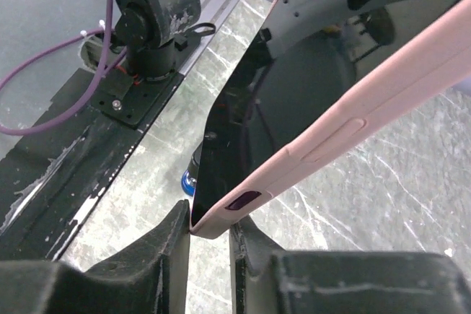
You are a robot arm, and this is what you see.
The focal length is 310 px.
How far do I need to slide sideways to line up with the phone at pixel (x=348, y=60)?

2.9 cm to the right, approximately.

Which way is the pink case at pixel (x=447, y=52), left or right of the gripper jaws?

Right, I think.

